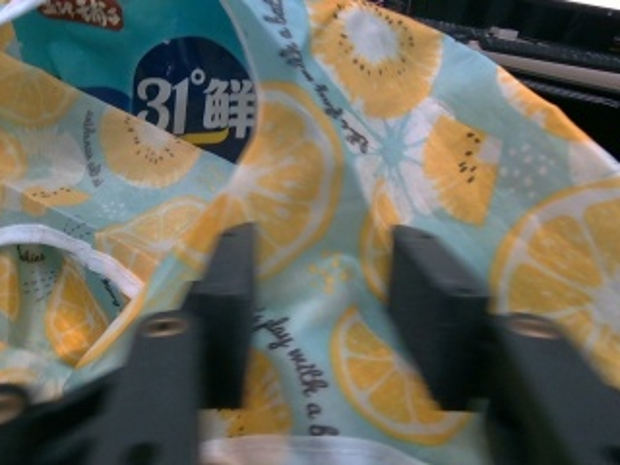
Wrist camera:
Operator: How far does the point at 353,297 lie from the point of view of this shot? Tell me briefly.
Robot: Around 10.6 cm.
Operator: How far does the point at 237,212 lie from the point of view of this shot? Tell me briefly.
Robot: Around 10.9 cm.
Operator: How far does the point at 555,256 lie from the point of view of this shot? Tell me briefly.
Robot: Around 10.1 cm.
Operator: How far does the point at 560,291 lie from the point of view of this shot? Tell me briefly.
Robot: Around 9.9 cm.
